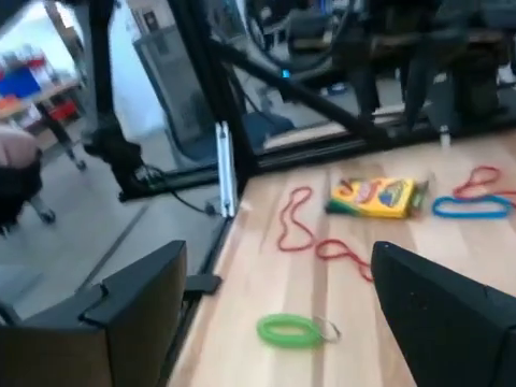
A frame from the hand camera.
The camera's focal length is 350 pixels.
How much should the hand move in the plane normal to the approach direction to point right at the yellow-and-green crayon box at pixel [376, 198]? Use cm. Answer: Right 14.8 cm, down 9.8 cm
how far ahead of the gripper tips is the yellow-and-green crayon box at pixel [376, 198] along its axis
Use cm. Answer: 30.1 cm
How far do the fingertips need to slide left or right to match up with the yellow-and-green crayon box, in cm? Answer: Right 14.8 cm
